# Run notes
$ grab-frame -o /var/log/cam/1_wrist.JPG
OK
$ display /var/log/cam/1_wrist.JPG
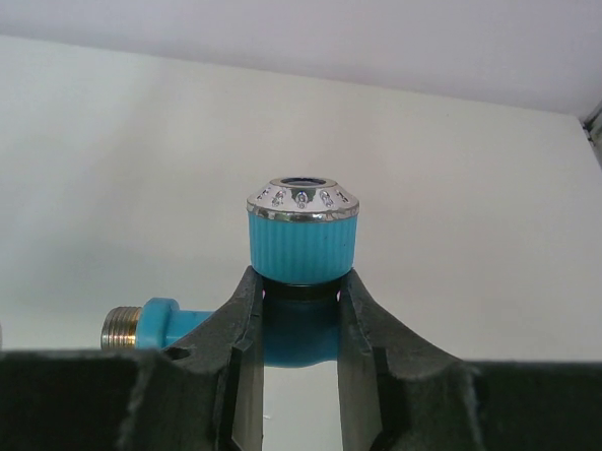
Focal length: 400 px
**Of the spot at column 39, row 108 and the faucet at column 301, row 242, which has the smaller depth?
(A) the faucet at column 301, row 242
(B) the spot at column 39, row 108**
(A) the faucet at column 301, row 242

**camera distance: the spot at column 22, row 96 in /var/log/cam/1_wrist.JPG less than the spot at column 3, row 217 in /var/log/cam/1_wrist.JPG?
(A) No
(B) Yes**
(A) No

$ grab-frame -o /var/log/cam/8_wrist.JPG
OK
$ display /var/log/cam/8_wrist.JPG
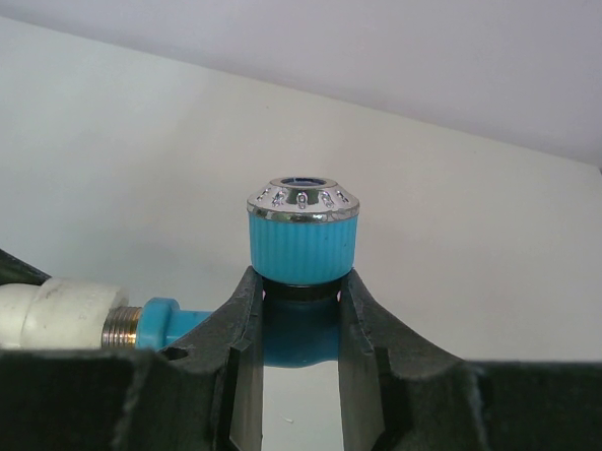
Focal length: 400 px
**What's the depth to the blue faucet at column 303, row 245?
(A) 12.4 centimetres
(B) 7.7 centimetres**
(A) 12.4 centimetres

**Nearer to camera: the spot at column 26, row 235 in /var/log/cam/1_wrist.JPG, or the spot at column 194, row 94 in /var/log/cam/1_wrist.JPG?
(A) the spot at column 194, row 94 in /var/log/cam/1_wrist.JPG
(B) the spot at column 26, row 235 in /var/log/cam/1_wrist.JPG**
(B) the spot at column 26, row 235 in /var/log/cam/1_wrist.JPG

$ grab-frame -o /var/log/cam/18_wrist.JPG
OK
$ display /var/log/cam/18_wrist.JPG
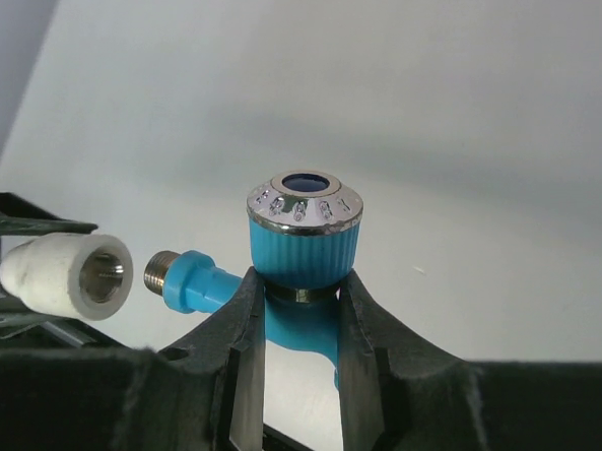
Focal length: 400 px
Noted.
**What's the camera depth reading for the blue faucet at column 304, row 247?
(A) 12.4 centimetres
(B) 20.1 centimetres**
(A) 12.4 centimetres

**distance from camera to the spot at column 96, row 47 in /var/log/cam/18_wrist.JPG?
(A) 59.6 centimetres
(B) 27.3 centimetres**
(A) 59.6 centimetres

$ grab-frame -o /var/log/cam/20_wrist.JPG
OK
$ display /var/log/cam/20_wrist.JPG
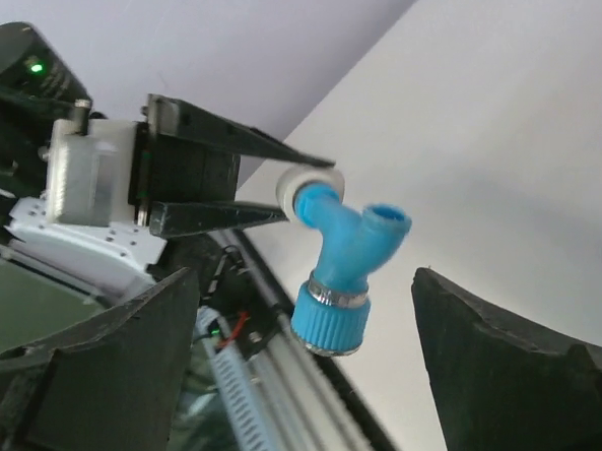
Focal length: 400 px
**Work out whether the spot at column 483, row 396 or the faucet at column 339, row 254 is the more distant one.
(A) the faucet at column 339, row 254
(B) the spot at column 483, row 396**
(A) the faucet at column 339, row 254

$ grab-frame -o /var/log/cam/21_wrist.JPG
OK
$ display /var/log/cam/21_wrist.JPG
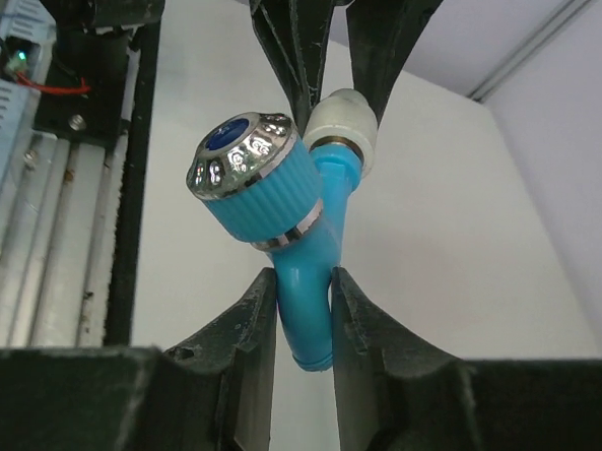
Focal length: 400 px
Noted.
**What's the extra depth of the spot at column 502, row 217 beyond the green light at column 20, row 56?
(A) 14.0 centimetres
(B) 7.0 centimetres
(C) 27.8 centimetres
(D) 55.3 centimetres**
(C) 27.8 centimetres

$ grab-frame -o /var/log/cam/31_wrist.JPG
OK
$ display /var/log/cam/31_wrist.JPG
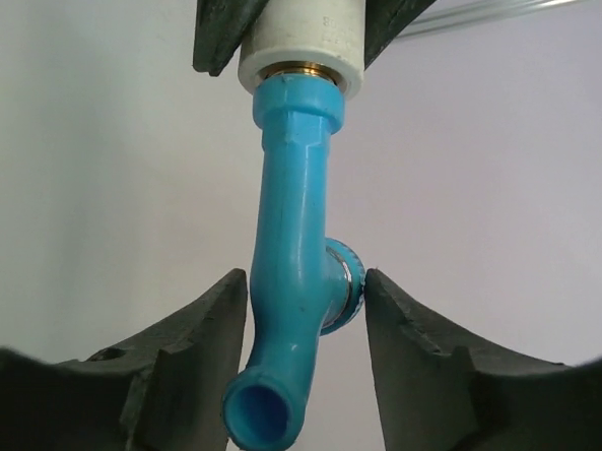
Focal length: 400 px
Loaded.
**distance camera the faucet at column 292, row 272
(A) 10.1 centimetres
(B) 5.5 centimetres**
(A) 10.1 centimetres

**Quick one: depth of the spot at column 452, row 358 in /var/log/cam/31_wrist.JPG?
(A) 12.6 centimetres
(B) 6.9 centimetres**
(B) 6.9 centimetres

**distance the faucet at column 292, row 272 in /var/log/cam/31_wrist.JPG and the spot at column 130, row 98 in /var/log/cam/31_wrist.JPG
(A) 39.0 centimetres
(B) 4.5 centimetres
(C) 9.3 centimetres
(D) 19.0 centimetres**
(A) 39.0 centimetres

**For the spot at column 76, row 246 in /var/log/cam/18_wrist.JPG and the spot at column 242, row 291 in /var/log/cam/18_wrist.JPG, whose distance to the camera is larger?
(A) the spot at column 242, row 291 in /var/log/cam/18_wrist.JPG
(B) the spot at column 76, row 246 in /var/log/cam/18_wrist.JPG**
(B) the spot at column 76, row 246 in /var/log/cam/18_wrist.JPG

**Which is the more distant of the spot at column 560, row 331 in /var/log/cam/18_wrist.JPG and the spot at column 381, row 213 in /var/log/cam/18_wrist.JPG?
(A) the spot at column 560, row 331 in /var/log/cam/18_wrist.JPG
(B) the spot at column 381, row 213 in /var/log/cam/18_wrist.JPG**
(B) the spot at column 381, row 213 in /var/log/cam/18_wrist.JPG

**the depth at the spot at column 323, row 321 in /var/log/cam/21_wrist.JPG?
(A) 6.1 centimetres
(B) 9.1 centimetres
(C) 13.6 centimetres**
(C) 13.6 centimetres

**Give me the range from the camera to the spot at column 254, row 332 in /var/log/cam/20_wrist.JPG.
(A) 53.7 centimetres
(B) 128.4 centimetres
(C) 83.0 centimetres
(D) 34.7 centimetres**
(A) 53.7 centimetres

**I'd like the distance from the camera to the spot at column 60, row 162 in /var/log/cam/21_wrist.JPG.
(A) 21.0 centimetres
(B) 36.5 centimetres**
(B) 36.5 centimetres

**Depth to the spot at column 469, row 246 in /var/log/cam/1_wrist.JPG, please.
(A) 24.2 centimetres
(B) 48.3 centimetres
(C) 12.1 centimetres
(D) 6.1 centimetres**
(B) 48.3 centimetres

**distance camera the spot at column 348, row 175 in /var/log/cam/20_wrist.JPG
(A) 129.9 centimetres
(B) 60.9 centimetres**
(B) 60.9 centimetres

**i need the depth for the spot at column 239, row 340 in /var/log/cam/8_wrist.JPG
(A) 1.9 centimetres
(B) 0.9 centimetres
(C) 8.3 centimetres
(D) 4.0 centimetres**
(C) 8.3 centimetres

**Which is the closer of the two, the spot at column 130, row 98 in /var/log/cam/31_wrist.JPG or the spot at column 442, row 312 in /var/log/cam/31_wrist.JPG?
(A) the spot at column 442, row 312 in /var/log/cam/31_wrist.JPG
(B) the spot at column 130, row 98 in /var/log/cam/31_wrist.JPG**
(B) the spot at column 130, row 98 in /var/log/cam/31_wrist.JPG

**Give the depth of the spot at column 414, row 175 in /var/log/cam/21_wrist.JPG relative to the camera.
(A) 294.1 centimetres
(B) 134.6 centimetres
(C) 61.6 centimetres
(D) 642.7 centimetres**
(C) 61.6 centimetres

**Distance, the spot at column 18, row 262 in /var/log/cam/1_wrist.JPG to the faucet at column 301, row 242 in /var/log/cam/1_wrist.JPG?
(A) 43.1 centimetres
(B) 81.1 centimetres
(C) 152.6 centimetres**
(A) 43.1 centimetres

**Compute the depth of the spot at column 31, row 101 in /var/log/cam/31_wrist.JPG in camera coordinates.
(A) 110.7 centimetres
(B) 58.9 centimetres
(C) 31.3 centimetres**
(C) 31.3 centimetres

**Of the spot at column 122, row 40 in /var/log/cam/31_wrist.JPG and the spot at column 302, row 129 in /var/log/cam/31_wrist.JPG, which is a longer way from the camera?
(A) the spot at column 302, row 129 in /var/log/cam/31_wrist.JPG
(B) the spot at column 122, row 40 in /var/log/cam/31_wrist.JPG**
(B) the spot at column 122, row 40 in /var/log/cam/31_wrist.JPG

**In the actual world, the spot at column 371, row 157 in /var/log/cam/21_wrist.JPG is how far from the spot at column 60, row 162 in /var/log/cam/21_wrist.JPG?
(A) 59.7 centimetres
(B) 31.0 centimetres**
(B) 31.0 centimetres

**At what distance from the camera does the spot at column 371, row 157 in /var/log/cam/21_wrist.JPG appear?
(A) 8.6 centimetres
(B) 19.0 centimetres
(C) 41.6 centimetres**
(B) 19.0 centimetres

